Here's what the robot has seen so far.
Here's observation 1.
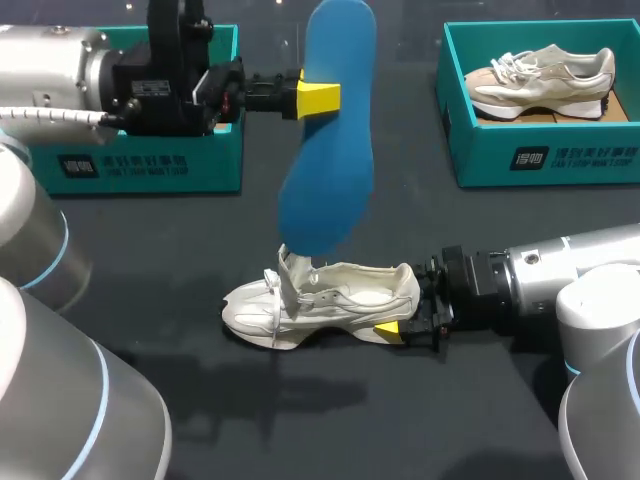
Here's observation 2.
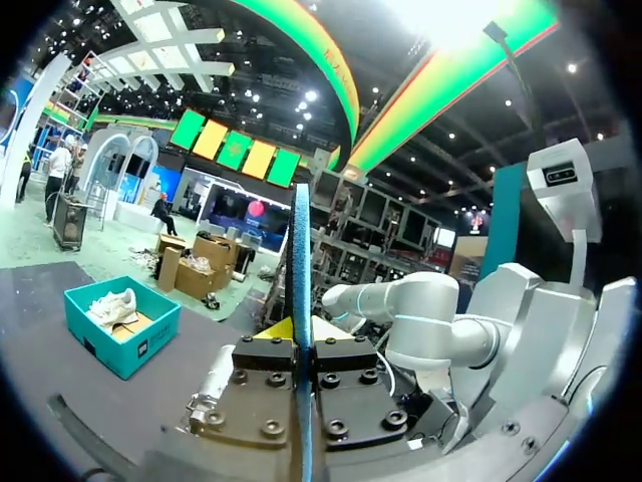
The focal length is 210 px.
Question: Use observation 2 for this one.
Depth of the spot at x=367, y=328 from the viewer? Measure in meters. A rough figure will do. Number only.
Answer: 2.6

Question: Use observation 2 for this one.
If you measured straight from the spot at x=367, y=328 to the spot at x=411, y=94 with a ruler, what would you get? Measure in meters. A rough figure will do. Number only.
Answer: 4.4

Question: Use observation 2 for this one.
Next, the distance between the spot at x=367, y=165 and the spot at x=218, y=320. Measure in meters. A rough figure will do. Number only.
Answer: 6.0

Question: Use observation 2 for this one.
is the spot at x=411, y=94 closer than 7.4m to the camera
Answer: yes

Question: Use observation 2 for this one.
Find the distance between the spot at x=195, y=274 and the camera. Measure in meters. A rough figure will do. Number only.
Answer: 2.5

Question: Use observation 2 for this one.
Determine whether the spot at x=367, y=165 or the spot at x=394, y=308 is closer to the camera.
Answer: spot at x=394, y=308

